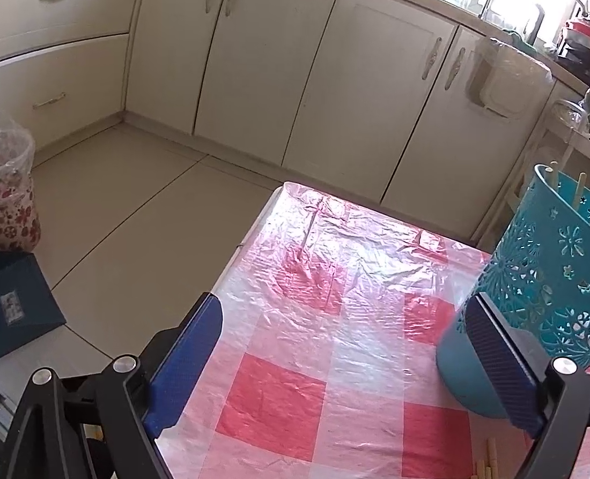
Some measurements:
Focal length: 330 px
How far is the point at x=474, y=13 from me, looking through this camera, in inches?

Maybe 42.0 inches.

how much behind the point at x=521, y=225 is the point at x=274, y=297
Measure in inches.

The point at x=274, y=297 sits 3.1 inches further back.

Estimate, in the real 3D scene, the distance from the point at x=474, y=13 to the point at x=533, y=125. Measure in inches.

28.5 inches

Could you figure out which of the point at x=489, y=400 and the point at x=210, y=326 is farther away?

I think the point at x=489, y=400.

